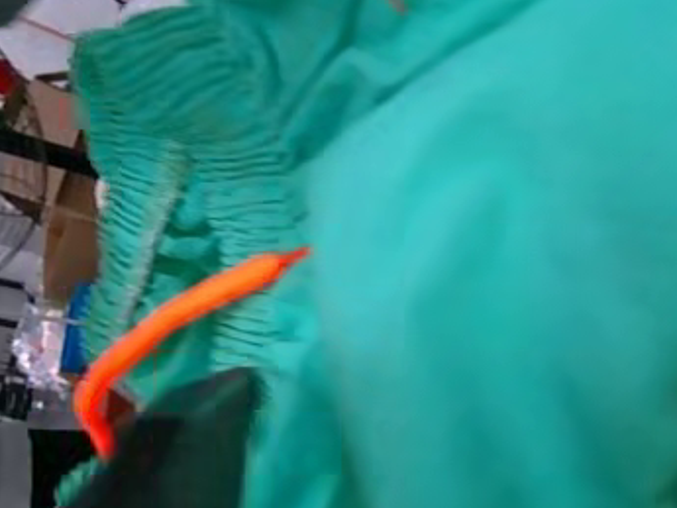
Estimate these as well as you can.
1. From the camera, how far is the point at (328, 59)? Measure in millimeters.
Maybe 135mm.
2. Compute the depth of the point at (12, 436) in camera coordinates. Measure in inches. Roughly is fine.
It's about 21in away.
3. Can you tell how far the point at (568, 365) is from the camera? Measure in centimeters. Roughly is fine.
Approximately 7cm.
